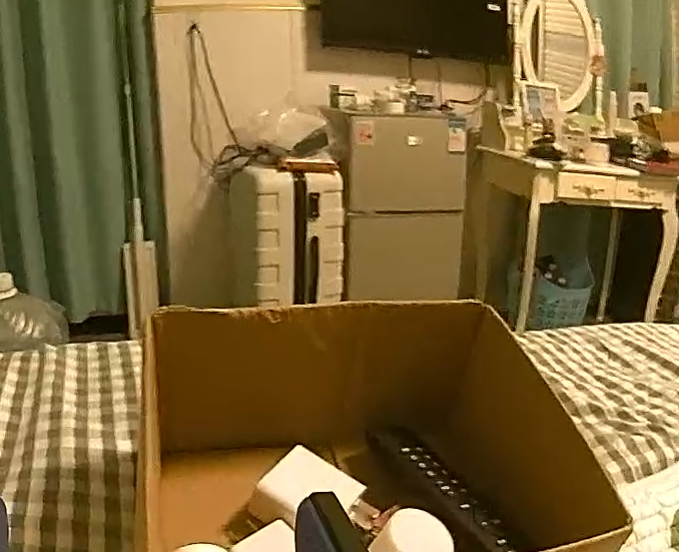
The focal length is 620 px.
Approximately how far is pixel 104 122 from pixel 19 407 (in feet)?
5.789

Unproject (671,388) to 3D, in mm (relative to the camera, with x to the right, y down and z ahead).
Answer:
(319, 89, 513)

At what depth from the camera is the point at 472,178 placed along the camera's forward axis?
2266 millimetres

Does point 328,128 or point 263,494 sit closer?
point 263,494

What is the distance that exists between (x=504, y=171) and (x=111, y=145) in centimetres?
134.7

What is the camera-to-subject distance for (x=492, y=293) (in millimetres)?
2364

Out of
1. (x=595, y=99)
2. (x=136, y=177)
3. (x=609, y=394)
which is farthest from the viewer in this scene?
(x=595, y=99)

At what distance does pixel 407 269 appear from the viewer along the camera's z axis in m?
1.940

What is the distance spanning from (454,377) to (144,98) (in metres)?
1.819

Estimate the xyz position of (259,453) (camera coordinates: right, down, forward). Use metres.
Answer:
(-0.049, 0.113, 0.384)

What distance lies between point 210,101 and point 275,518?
1.866m

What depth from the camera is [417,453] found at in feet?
1.224

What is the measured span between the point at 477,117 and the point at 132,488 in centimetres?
212.2

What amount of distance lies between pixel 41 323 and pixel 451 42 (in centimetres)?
166.3

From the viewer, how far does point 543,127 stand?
7.065ft

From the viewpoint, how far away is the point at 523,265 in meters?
2.019

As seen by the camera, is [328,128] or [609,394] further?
[328,128]

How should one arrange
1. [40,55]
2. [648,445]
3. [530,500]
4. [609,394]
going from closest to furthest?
1. [530,500]
2. [648,445]
3. [609,394]
4. [40,55]

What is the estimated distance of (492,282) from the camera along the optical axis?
7.712 feet

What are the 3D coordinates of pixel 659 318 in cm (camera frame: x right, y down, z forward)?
(134.0, 12.4, 229.5)

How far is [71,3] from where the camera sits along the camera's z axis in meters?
1.809

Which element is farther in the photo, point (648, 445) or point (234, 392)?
point (648, 445)

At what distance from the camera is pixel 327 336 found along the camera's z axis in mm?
369
